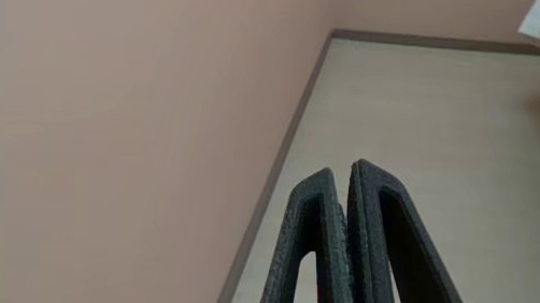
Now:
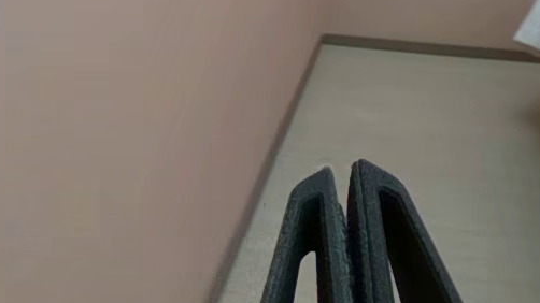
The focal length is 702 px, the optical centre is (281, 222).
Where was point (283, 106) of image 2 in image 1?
[297, 97]
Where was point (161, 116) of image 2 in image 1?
[196, 94]
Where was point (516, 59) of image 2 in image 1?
[522, 52]
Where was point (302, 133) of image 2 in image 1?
[315, 123]
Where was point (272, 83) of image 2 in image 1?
[288, 73]
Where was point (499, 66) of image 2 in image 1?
[506, 58]
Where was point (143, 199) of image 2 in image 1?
[181, 168]
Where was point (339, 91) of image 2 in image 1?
[349, 84]
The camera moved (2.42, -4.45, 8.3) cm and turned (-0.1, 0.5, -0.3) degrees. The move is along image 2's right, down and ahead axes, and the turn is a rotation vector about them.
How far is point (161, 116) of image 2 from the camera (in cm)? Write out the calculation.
Match in image 1: (196, 94)
Lens distortion: small
Corrected for the turn = (196, 94) rotated by (0.1, -0.5, 0.3) degrees = (190, 92)
Shift in x = 190 - 161 = 29 px
Pixels from centre = 190 - 281 = -91 px
Depth = (focal length * move right - pixels from centre * move ahead) / shift = (702 * 2.42 - (-91) * 8.3) / 29 = (1698.84 - (-755.3)) / 29 = 2454.14 / 29 = 84.6 cm
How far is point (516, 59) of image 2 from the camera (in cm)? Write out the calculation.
Match in image 1: (522, 52)
Lens distortion: small
Corrected for the turn = (522, 52) rotated by (0.1, -0.5, 0.3) degrees = (516, 52)
Shift in y = 52 - 59 = -7 px, too small to triangulate
Depth ~ 257.0 cm
